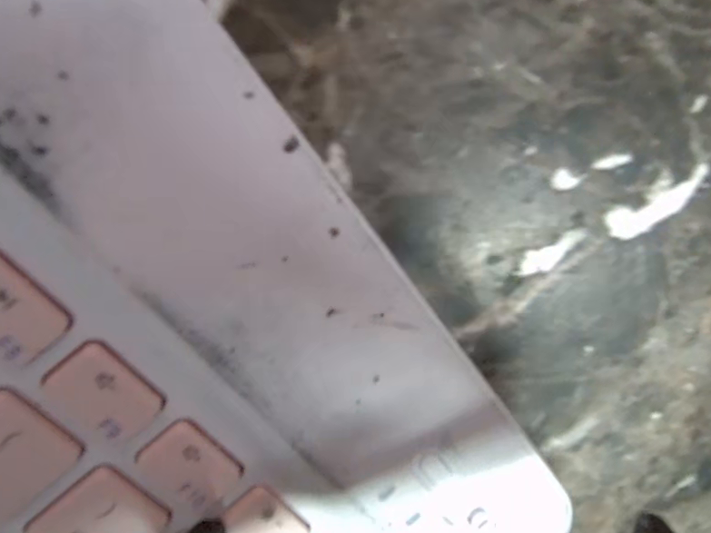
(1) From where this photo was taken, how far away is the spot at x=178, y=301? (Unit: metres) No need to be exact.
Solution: 0.09 m
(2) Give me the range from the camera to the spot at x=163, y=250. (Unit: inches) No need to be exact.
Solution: 3 in
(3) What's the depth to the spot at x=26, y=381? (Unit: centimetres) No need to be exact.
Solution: 9 cm
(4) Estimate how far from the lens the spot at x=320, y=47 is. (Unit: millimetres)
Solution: 82 mm
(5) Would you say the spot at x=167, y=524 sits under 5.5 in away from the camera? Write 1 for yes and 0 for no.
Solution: 1
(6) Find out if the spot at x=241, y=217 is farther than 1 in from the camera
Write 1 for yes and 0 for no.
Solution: 1
